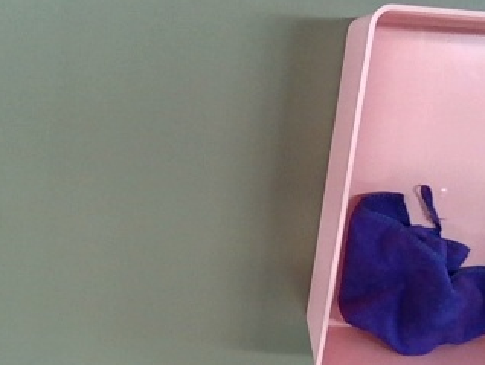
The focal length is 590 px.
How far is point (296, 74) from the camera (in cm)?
52.6
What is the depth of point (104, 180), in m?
0.561
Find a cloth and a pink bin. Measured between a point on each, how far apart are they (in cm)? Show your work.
Cloth: pixel (417, 290), depth ≈ 53.6 cm
Pink bin: pixel (482, 92), depth ≈ 52.7 cm
Offset across the image ≈ 18.8 cm
Depth offset = 53.6 − 52.7 = 0.9 cm
Distance = √(offset across the image² + depth offset²) = √(18.8² + 0.9²) = 18.8 cm
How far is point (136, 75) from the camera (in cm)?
52.9
